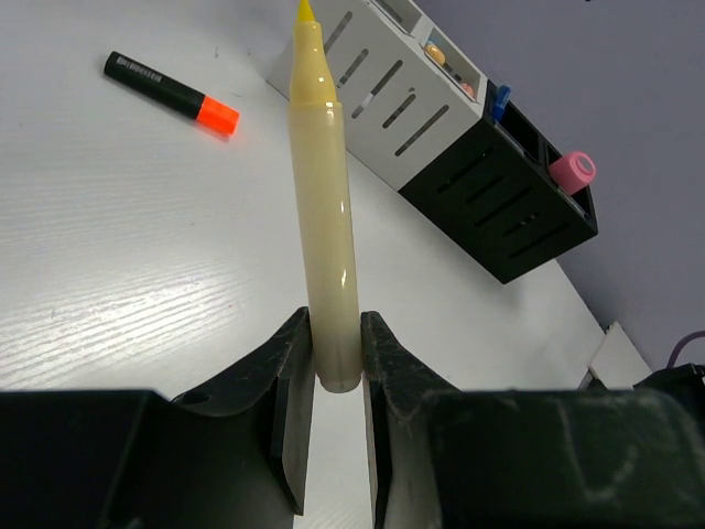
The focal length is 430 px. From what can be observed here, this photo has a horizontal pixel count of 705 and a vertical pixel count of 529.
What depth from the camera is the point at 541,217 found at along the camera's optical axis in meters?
0.474

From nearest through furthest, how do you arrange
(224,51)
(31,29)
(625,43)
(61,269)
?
(61,269)
(31,29)
(224,51)
(625,43)

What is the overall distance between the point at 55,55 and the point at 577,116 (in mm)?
699

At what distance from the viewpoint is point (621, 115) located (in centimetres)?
65.4

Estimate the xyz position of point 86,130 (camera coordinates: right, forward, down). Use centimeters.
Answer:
(-18.7, 29.6, -9.8)

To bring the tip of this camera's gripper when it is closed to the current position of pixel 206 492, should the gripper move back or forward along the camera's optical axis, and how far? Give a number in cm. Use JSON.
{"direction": "back", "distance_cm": 10.8}

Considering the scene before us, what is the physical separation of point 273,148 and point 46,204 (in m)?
0.201

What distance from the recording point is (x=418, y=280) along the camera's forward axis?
1.473 feet

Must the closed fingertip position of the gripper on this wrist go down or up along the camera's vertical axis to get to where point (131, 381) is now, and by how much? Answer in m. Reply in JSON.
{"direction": "down", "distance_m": 0.046}

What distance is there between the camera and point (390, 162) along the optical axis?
480 millimetres

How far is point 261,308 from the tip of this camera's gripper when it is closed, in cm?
17.9

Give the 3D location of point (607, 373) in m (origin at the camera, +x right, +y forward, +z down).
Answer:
(0.361, 0.612, 0.146)

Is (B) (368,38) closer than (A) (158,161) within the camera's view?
No

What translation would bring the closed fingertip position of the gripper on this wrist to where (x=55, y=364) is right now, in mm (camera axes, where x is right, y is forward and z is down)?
(-151, 73, 32)

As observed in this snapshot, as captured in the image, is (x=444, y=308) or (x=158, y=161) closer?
(x=158, y=161)

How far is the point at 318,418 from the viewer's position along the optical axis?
10.2 cm

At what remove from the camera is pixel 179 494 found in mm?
35

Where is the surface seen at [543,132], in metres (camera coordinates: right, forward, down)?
(0.320, 0.730, -0.236)

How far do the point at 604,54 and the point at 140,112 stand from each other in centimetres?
66.4

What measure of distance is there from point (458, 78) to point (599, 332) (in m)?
0.458

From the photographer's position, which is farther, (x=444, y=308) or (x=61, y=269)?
(x=444, y=308)

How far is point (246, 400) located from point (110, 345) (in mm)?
210

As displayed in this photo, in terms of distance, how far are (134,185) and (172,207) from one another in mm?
28

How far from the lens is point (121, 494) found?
30 mm

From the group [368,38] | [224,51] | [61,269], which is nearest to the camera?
[61,269]

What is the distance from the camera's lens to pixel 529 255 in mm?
512

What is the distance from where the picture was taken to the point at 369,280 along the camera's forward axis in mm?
403
